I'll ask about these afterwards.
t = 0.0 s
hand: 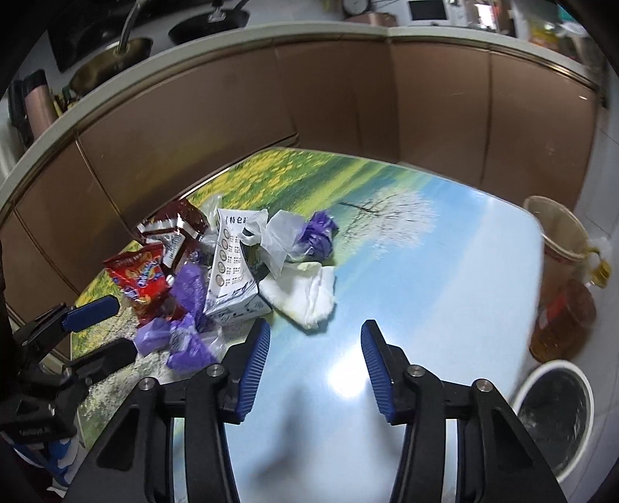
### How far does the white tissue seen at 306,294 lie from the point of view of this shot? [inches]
7.9

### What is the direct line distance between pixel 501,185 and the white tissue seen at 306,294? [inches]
40.2

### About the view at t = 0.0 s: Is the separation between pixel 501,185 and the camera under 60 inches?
Yes.

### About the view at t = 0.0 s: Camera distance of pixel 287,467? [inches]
4.5

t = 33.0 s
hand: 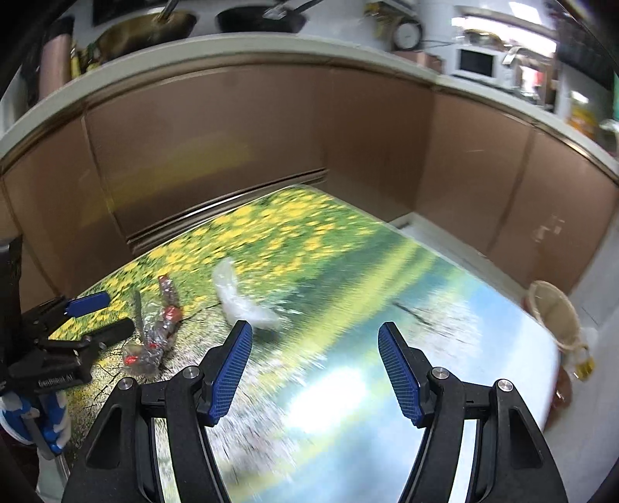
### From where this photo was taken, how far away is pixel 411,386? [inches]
2.8

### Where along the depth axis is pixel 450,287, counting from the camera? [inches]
11.1

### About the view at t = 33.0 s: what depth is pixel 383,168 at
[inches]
32.1

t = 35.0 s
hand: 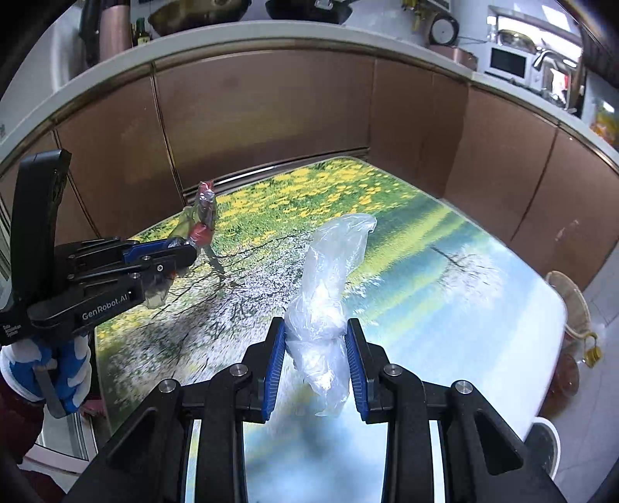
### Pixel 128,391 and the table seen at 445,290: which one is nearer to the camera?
pixel 128,391

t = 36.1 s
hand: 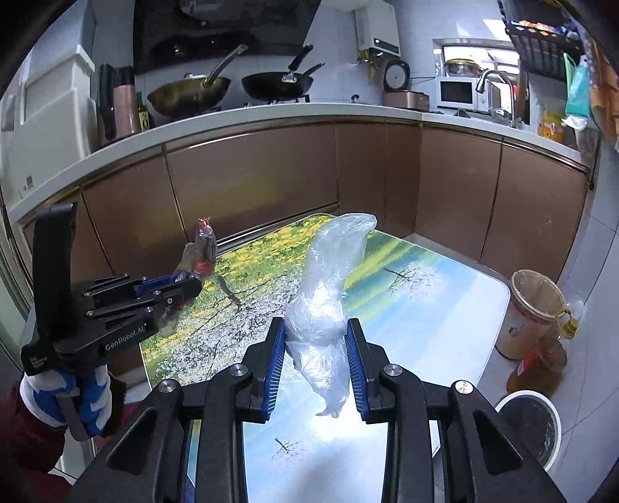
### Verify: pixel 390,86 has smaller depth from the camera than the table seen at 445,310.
No.

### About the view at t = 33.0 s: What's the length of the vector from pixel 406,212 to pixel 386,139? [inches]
18.2

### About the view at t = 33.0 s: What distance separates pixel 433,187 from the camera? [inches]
38.5

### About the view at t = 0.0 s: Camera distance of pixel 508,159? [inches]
25.3

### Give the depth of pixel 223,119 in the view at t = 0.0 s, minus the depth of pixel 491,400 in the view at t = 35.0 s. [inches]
13.6

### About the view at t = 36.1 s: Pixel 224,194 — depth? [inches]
25.0

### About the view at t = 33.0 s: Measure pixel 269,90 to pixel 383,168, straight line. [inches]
21.0

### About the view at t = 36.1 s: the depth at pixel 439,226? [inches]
46.6

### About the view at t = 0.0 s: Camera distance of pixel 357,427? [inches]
5.0

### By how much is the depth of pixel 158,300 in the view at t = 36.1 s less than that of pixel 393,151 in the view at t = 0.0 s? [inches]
34.9

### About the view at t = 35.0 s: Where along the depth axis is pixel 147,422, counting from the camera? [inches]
1.9

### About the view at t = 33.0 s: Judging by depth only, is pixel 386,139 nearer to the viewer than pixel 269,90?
No.

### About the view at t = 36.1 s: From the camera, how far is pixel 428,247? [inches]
51.0

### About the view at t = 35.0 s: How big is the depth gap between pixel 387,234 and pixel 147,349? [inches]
5.0

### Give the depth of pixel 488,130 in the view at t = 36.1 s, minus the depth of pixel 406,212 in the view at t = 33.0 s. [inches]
-15.2

